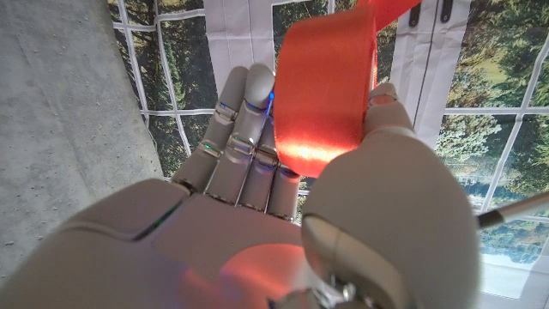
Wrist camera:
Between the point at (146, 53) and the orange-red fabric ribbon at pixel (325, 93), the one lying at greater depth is the point at (146, 53).
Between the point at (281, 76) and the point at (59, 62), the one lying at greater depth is the point at (59, 62).
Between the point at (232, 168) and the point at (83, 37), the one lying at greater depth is the point at (83, 37).
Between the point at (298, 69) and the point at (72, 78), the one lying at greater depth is the point at (72, 78).
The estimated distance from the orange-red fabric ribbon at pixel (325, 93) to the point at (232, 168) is 2.3 inches.
